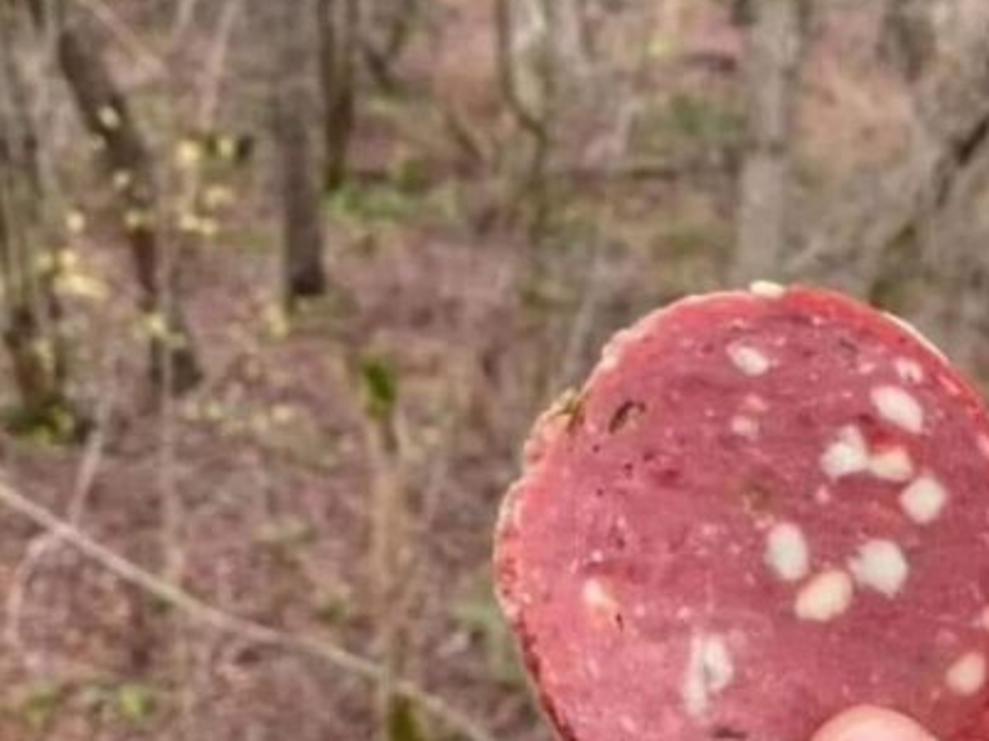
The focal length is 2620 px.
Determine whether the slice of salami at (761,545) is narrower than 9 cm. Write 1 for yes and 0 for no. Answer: 1
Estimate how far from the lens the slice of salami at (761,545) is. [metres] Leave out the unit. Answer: 0.304
